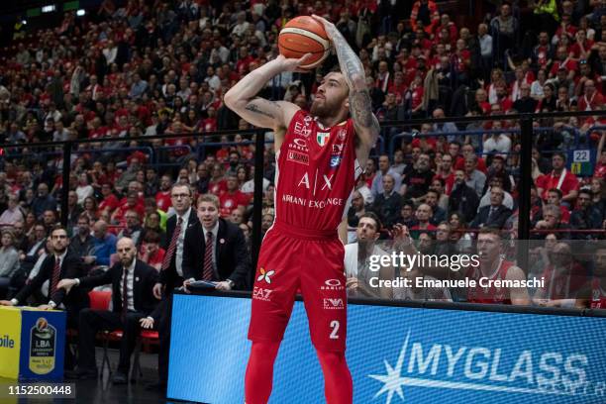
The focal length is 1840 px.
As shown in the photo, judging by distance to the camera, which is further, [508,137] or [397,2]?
[397,2]

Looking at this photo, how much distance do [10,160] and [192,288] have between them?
907 centimetres

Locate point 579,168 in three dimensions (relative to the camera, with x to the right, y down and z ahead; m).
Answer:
(2.53, -0.30, 16.81)

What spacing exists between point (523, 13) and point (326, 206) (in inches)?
817

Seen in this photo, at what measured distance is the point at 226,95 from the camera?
10.2m

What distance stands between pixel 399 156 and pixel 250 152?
3183 mm

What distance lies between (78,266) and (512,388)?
8.27 m

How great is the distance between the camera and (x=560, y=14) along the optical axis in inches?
1160

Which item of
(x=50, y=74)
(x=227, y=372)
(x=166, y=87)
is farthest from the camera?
(x=50, y=74)

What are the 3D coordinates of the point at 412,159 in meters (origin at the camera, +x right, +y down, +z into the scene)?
(1.15, -0.44, 19.34)

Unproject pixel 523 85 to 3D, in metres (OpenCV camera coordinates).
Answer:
(3.01, -1.59, 25.19)

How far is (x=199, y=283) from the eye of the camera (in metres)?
15.3

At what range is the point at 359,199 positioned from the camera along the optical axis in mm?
19094

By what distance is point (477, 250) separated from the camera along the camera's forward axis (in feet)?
42.0

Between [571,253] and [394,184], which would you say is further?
[394,184]

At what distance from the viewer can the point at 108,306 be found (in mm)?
20531

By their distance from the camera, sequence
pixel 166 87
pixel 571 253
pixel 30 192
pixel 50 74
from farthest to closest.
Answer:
pixel 50 74
pixel 166 87
pixel 30 192
pixel 571 253

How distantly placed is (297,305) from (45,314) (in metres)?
4.21

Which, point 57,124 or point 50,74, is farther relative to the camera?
point 50,74

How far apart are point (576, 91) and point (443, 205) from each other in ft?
22.2

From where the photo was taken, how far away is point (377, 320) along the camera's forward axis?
44.0ft

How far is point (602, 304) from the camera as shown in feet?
39.3

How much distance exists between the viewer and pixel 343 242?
417 inches
